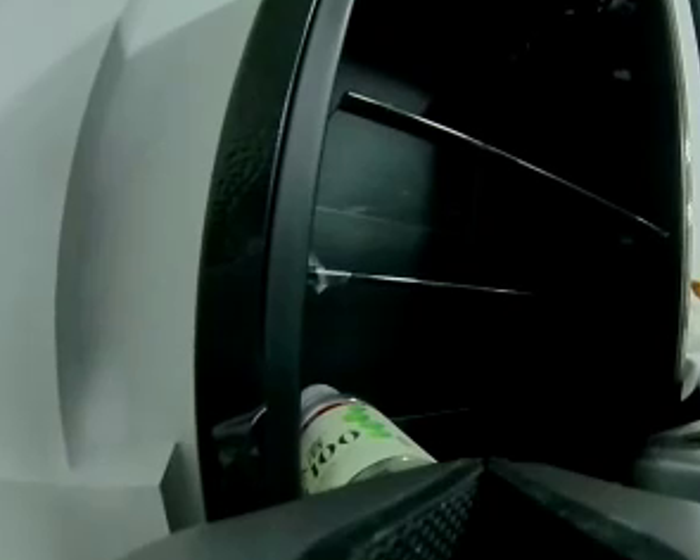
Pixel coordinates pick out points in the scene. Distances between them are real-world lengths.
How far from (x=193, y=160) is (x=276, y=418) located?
417 mm

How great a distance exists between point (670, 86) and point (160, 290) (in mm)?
615

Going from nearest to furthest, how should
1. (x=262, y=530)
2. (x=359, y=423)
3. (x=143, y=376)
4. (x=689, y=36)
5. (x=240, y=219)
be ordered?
(x=262, y=530) → (x=240, y=219) → (x=359, y=423) → (x=689, y=36) → (x=143, y=376)

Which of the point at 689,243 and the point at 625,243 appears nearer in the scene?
the point at 689,243

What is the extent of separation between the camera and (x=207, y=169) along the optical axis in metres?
0.455

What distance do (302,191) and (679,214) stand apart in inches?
13.31

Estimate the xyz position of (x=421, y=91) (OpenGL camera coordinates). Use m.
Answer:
(0.089, 0.274, -0.481)

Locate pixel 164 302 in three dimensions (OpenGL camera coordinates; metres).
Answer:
(-0.225, -0.026, -0.445)

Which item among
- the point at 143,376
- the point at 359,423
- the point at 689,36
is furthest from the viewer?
the point at 143,376

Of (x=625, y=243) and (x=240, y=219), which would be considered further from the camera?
(x=625, y=243)

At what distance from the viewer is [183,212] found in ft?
1.473

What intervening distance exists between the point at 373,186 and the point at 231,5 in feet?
1.086

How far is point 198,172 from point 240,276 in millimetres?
389

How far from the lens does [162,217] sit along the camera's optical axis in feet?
1.452

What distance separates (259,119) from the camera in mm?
123

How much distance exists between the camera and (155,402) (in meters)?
0.440

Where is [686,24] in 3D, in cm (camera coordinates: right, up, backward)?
(34.1, 29.9, -22.9)

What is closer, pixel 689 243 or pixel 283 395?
pixel 283 395

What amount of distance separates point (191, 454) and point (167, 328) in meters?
0.161

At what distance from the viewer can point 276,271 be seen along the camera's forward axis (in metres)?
0.124

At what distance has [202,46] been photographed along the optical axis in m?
0.446

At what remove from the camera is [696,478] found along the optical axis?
74 mm

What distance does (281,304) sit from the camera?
4.93 inches
